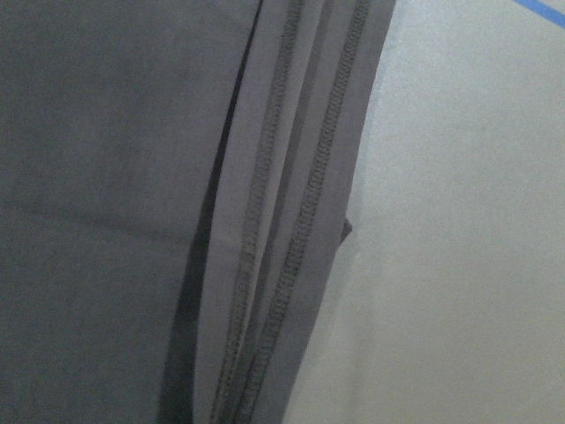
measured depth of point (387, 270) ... 0.198 m
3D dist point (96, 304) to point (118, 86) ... 0.091 m
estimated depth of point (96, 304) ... 0.157 m
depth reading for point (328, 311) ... 0.185 m
